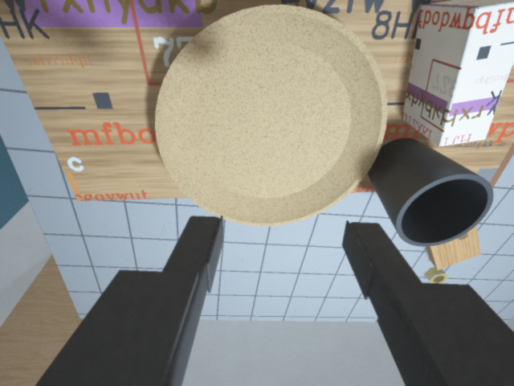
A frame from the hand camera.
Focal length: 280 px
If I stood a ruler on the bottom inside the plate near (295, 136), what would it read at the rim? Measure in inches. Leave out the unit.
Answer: 0.8
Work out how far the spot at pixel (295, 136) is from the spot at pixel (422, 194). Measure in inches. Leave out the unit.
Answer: 6.2
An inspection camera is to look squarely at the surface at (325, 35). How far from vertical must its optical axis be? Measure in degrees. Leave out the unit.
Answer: 42
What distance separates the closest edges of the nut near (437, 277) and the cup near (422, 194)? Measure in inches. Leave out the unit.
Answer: 7.2
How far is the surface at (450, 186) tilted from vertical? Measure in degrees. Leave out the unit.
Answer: 5
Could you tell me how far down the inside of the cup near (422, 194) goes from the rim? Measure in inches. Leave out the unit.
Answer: 3.4
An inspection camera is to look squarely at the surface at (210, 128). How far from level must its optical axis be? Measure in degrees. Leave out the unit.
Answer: 90
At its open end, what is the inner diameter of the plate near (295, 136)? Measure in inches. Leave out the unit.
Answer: 8.0
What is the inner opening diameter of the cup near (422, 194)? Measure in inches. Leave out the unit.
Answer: 2.9
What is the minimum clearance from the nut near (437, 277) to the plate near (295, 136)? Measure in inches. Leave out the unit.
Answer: 9.4
